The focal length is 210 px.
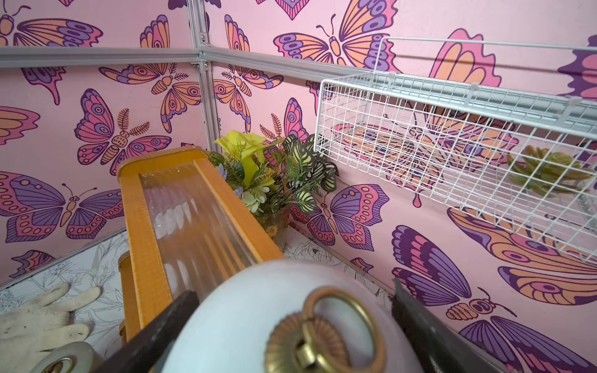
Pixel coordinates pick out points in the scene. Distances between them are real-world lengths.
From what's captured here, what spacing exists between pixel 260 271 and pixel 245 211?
154 mm

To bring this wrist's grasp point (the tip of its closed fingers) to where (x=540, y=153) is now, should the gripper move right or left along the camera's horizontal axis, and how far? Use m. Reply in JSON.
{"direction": "right", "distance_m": 0.271}

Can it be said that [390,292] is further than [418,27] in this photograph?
Yes

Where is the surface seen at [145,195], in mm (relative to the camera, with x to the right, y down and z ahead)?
(-166, 14, 236)

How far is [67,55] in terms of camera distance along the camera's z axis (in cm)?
41.7

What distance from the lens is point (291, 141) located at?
1.697 ft

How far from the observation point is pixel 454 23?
28.7cm

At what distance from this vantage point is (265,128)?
23.34 inches

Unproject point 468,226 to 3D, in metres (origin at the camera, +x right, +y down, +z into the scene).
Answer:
(0.305, 0.070, 0.364)

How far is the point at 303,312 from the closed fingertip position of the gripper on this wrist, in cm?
3.9

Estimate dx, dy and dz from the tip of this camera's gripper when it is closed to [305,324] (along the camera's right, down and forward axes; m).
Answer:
(0.003, -0.015, -0.039)

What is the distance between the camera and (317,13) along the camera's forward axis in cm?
39.4

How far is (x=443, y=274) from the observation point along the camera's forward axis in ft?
1.370

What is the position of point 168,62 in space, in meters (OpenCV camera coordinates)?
(-0.342, -0.307, 0.574)

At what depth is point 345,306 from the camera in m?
0.064

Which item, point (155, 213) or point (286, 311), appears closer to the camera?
point (286, 311)

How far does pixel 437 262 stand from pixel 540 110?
0.946 ft

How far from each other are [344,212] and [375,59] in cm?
31.1

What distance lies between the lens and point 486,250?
360 mm

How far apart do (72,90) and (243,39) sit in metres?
0.393

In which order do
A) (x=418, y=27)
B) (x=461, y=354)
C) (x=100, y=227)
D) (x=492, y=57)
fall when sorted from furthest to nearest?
(x=100, y=227) > (x=418, y=27) > (x=492, y=57) > (x=461, y=354)

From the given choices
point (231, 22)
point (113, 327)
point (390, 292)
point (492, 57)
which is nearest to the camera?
point (492, 57)

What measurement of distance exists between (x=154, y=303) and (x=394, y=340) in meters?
0.152

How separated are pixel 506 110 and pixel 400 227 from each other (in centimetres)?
25.5

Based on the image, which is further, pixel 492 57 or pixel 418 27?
pixel 418 27

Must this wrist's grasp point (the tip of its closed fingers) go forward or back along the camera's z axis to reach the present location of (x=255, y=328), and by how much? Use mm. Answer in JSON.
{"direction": "back", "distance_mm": 37}

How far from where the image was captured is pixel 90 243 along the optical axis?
23.18 inches
